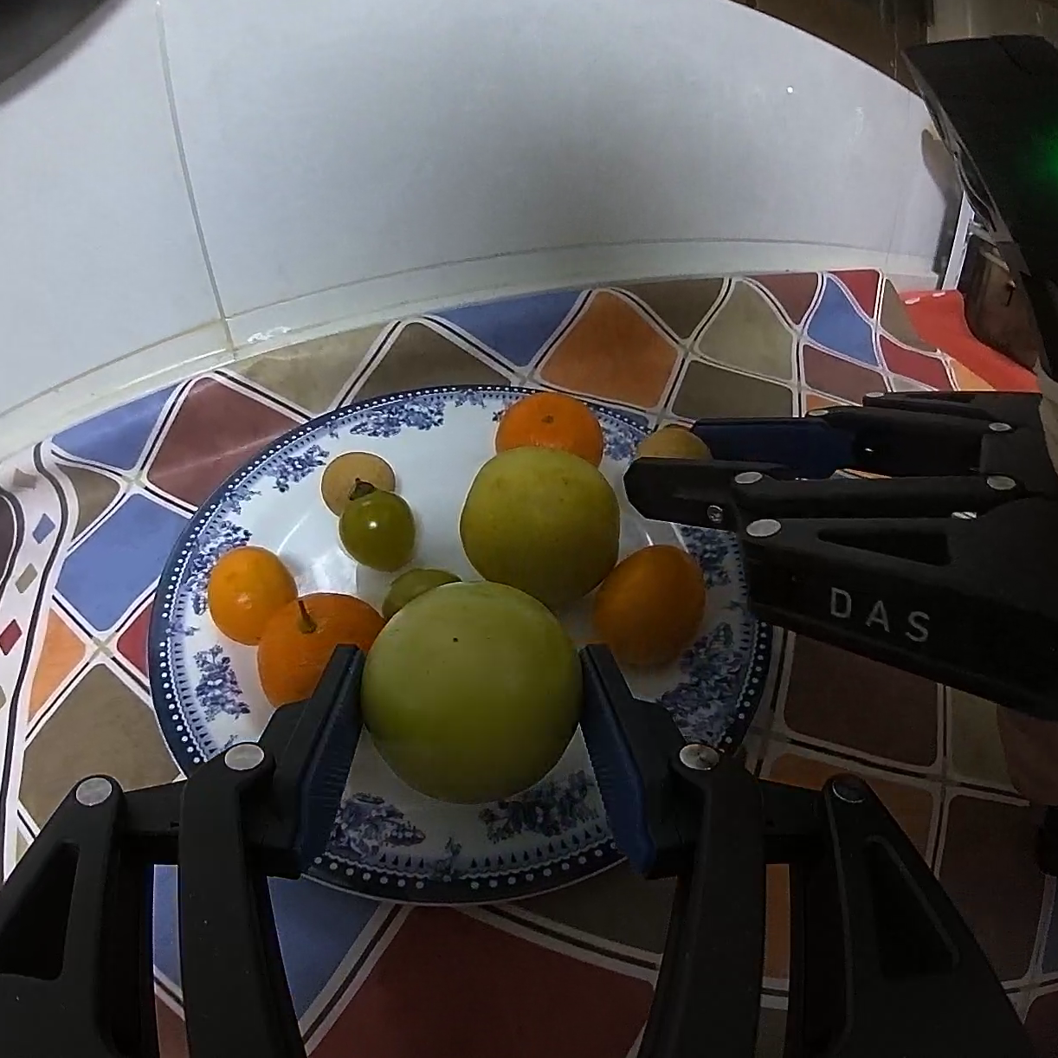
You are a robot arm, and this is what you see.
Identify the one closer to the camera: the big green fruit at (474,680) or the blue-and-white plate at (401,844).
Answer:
big green fruit
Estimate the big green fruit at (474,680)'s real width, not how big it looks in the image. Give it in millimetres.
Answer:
44
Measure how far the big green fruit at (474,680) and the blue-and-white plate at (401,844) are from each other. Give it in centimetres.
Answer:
5.9
